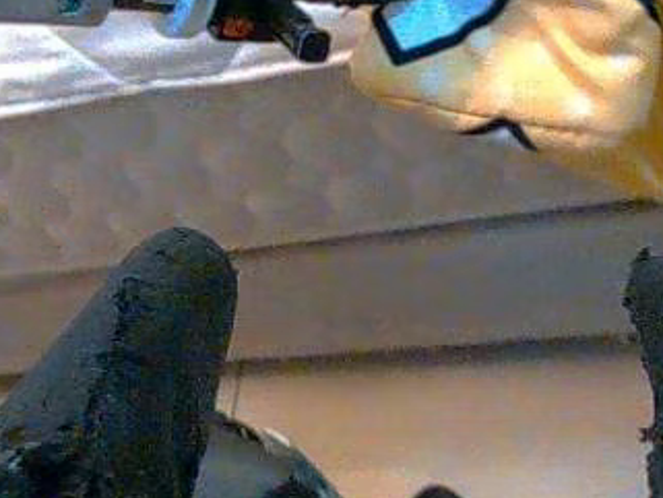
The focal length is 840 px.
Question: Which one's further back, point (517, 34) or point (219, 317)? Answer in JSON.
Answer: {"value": "point (517, 34)"}

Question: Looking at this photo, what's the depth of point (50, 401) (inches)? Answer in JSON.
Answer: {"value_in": 2.7}

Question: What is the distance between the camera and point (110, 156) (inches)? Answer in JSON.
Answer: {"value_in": 22.5}

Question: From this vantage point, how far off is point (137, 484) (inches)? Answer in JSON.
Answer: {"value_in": 2.6}

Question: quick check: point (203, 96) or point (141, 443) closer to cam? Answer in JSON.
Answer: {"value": "point (141, 443)"}

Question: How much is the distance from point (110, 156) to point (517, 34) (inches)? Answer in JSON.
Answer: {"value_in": 13.5}

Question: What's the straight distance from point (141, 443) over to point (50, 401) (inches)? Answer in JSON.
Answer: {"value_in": 0.3}

